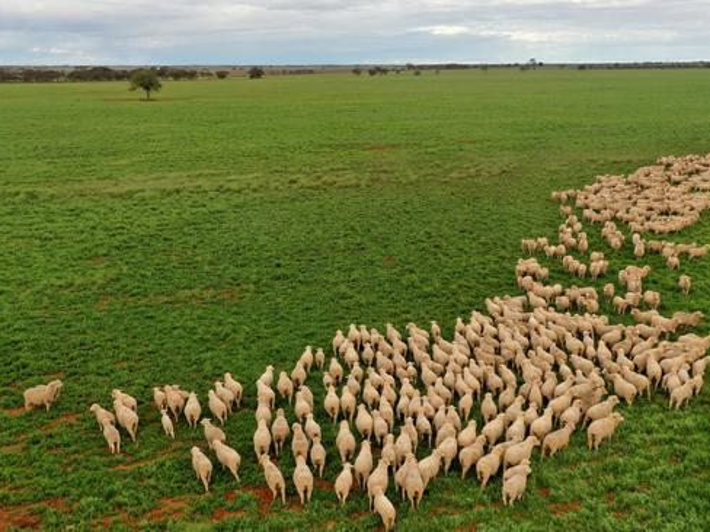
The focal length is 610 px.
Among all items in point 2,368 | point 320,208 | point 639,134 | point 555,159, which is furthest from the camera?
point 639,134

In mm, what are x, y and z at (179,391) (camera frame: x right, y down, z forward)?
(-4462, 3206, 15752)

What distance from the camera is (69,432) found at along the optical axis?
15042 millimetres

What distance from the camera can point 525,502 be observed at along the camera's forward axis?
1212 cm

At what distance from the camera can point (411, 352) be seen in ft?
60.8

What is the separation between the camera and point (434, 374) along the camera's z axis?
53.6 ft

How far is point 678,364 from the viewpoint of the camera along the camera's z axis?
51.8 ft

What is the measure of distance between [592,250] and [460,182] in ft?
50.1

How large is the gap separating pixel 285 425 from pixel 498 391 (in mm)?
5637

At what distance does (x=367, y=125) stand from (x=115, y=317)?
49.7 m

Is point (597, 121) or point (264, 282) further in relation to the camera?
point (597, 121)

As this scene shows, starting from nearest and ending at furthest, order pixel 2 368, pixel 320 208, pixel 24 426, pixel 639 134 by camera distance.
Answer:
pixel 24 426 → pixel 2 368 → pixel 320 208 → pixel 639 134

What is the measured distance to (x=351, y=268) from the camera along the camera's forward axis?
25.9 meters

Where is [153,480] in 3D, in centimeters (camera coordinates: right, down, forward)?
(-430, 458, 1321)

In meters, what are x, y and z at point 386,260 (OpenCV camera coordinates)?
(1.36, -0.22, 26.67)

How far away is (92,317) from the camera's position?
71.1 feet

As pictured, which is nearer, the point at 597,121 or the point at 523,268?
the point at 523,268

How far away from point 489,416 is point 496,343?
355cm

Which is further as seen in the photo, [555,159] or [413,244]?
[555,159]

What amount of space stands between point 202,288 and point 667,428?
55.1 ft

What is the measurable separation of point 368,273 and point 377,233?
18.0 ft

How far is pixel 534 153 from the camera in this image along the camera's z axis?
4923 centimetres
